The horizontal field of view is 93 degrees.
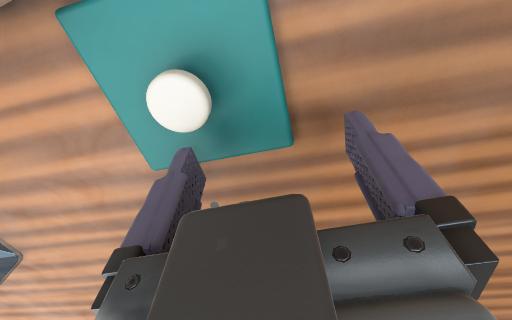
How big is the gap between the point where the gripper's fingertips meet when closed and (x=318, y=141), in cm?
5.1

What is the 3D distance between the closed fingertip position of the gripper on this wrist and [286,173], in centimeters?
5.7

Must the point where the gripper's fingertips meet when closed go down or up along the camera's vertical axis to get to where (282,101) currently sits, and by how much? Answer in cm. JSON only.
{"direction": "up", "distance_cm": 3.2}

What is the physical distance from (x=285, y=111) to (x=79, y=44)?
0.434 feet

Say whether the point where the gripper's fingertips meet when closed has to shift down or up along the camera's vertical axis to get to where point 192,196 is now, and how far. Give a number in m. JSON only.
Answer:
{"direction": "down", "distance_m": 0.029}

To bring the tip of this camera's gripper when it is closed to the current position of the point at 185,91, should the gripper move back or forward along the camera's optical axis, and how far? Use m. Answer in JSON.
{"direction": "back", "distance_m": 0.026}

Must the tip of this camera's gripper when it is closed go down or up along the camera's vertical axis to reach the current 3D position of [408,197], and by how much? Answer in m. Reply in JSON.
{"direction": "down", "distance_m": 0.020}

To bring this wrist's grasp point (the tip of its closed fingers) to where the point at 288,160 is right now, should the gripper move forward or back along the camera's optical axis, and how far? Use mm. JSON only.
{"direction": "forward", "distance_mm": 43}

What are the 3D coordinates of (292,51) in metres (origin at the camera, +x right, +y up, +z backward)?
(0.022, 0.067, -0.151)

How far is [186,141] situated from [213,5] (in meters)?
0.09

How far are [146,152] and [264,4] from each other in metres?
0.13

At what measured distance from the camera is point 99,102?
178 millimetres

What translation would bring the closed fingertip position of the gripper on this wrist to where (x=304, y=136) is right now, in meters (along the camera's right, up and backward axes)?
(0.029, 0.011, -0.029)

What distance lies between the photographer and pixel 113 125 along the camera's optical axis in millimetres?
189

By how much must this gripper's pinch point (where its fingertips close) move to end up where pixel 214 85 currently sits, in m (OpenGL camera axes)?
(-0.035, 0.041, 0.000)

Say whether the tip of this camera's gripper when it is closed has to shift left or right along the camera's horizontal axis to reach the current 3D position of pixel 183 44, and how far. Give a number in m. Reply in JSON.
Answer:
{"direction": "left", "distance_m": 0.051}

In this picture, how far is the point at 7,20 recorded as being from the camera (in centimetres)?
14.8

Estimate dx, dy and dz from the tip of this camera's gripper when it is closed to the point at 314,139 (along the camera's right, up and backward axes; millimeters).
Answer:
(37, 8, -30)

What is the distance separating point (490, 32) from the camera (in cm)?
14.0

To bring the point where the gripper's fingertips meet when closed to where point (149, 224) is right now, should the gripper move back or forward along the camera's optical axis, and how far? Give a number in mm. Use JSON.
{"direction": "back", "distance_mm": 52}
